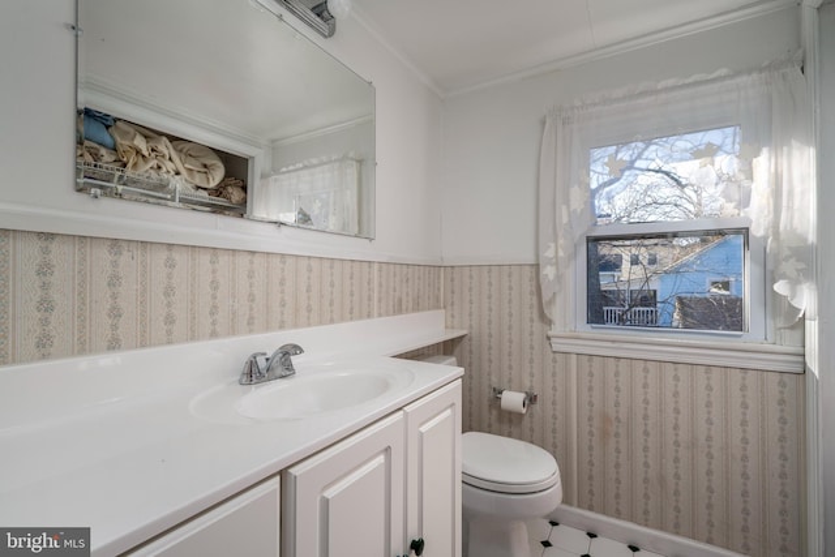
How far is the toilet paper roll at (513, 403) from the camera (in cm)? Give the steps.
Edges: (499, 401), (527, 401)
Physical size ≈ 14.0 cm
Size in pixels = 527 - 499 = 28 px
Focal length ≈ 350 px
Distance = focal length · physical size / size in pixels = 350 · 14.0 / 28 = 175.0 cm
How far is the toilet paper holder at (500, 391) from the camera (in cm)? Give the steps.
Edges: (491, 391), (537, 398)
Physical size ≈ 24.3 cm
Size in pixels = √((537 - 491)² + (398 - 391)²) = 47 px
Distance = focal length · physical size / size in pixels = 350 · 24.3 / 47 = 181.0 cm
